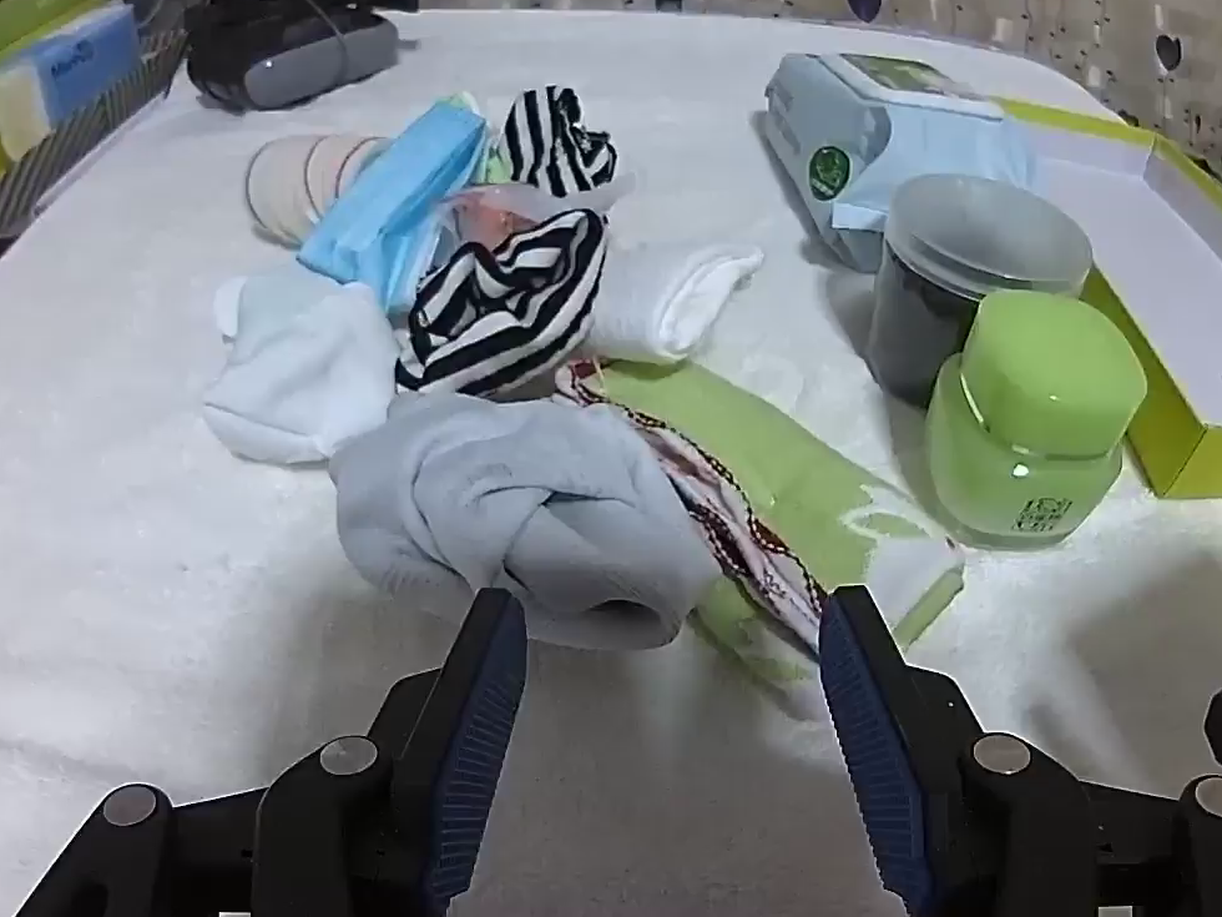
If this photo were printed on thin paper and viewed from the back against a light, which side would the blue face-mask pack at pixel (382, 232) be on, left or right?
right
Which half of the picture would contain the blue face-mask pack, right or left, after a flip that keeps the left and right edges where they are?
left
